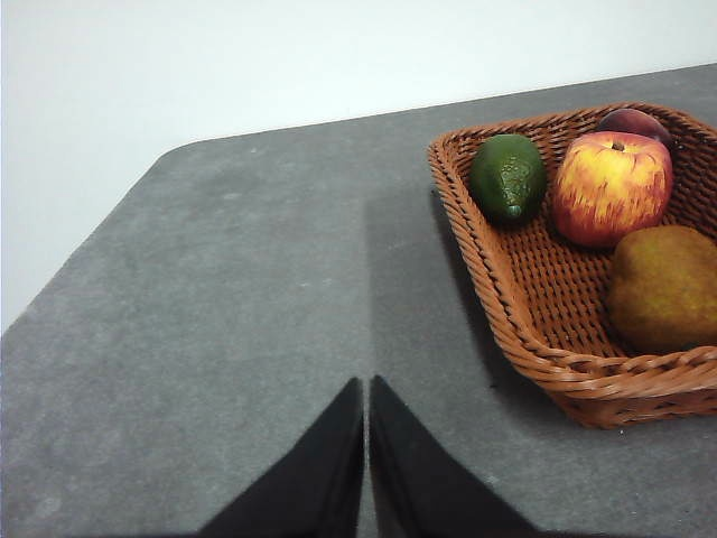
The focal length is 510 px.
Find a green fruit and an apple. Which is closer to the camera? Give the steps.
Green fruit: at (506, 184), depth ≈ 35.4 cm
Apple: at (613, 179), depth ≈ 30.2 cm
Comparison: 30.2 < 35.4
Closer to the camera: apple
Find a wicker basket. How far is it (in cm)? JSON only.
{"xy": [541, 286], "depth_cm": 32.0}
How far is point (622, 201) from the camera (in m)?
0.30
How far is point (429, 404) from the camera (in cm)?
26.5
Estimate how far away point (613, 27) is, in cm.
65.3
